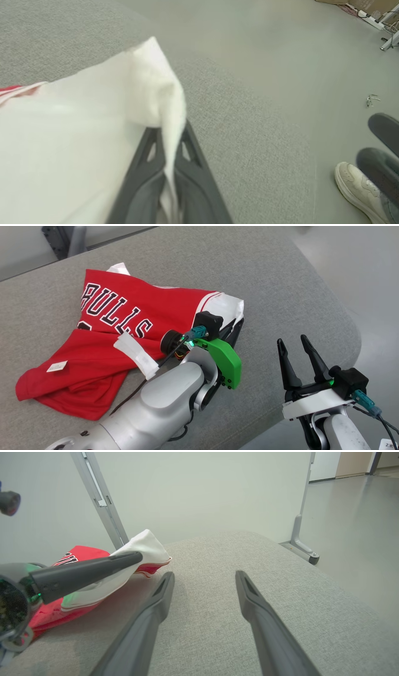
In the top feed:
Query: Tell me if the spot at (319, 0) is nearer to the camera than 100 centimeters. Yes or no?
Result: No.
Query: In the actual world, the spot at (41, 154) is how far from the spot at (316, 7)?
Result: About 252.0 centimeters.
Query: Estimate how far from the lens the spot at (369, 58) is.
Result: About 196.4 centimeters.
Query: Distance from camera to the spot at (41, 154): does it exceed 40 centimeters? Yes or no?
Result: No.
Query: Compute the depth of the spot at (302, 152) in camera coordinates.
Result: About 34.5 centimeters.
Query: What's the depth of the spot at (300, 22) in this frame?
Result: About 197.9 centimeters.
